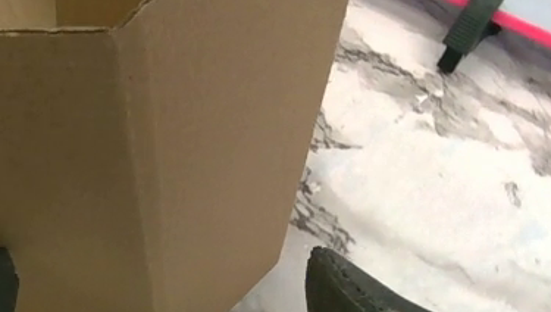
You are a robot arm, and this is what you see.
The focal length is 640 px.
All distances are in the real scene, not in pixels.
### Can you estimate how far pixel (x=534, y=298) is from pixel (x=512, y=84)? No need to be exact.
Somewhere around 4 in.

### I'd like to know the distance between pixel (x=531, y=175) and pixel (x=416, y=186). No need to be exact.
Best guess: 2 in.

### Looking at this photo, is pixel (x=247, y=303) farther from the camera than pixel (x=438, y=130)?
No

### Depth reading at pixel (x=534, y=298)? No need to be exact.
Around 11 in.

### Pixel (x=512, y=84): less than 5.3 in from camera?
No

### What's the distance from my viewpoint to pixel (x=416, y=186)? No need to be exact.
About 12 in from the camera.

